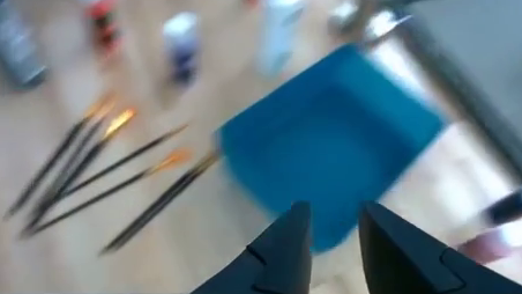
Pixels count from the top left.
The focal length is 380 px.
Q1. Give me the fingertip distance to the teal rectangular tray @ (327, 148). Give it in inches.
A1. 16.3

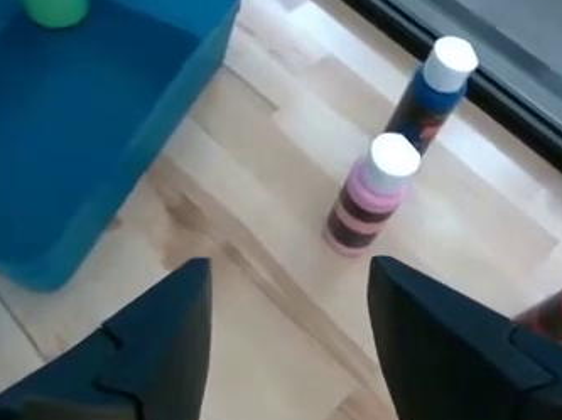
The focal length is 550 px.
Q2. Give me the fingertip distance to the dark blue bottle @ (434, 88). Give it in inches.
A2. 10.5

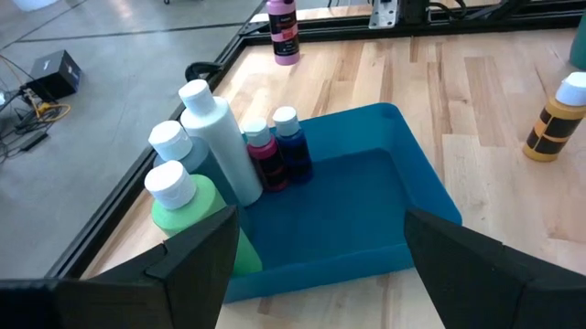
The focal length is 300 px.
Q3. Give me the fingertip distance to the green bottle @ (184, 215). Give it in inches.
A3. 5.1

